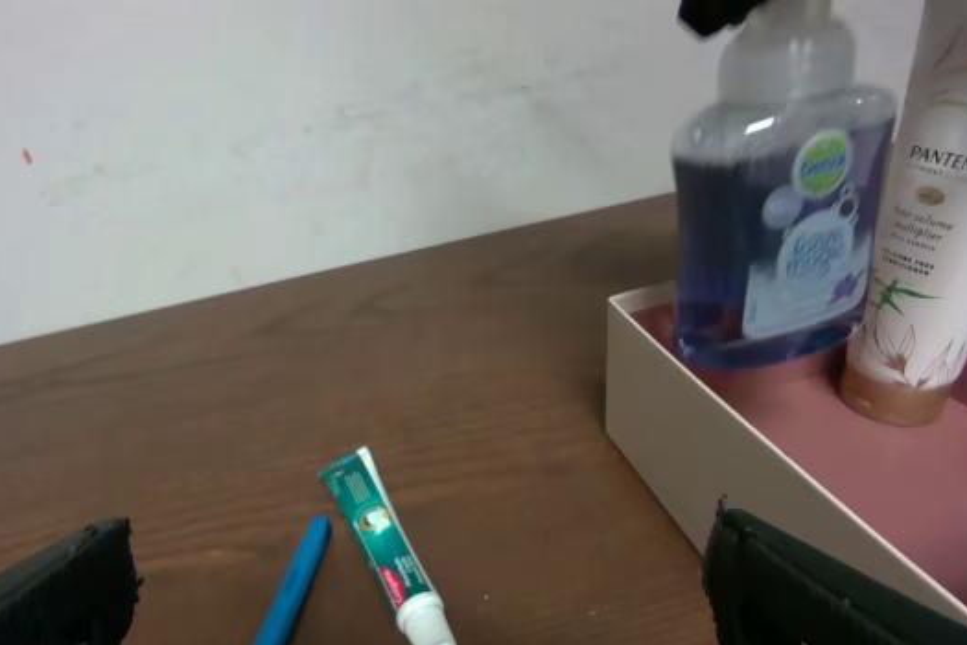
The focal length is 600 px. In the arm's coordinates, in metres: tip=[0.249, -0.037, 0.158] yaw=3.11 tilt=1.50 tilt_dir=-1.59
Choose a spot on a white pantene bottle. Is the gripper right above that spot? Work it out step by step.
White pantene bottle: pixel (920, 222)
Where the gripper would land: below the picture
Error right in the picture ≈ 0.232 m
Error up in the picture ≈ 0.198 m
Picture right, in the arm's axes = (cos(yaw), sin(yaw)) = (cos(3.11), sin(3.11)) = (-1.000, 0.032)
Picture up, in the arm's axes = (-sin(yaw), cos(yaw)) = (-0.032, -1.000)
Move = error right × picture right + error up × picture up = 0.232 × (-1.000, 0.032) + 0.198 × (-0.032, -1.000) = (-0.238, -0.191) m
Target = tip + move = (0.249, -0.037) + (-0.238, -0.191) = (0.011, -0.228) m
Length of the move = √((-0.238)² + (-0.191)²) = 0.305 m
Lined up (within 0.02 m)? 0.305 ≥ 0.02, so no
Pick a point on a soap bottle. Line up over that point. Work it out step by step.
Soap bottle: pixel (781, 222)
Where the gripper would land: below the picture
Error right in the picture ≈ 0.139 m
Error up in the picture ≈ 0.149 m
Picture right, in the arm's axes = (cos(yaw), sin(yaw)) = (cos(3.11), sin(3.11)) = (-1.000, 0.032)
Picture up, in the arm's axes = (-sin(yaw), cos(yaw)) = (-0.032, -1.000)
Move = error right × picture right + error up × picture up = 0.139 × (-1.000, 0.032) + 0.149 × (-0.032, -1.000) = (-0.144, -0.145) m
Target = tip + move = (0.249, -0.037) + (-0.144, -0.145) = (0.105, -0.182) m
Length of the move = √((-0.144)² + (-0.145)²) = 0.204 m
Lined up to begin with (within 0.02 m)? 0.204 ≥ 0.02, so no
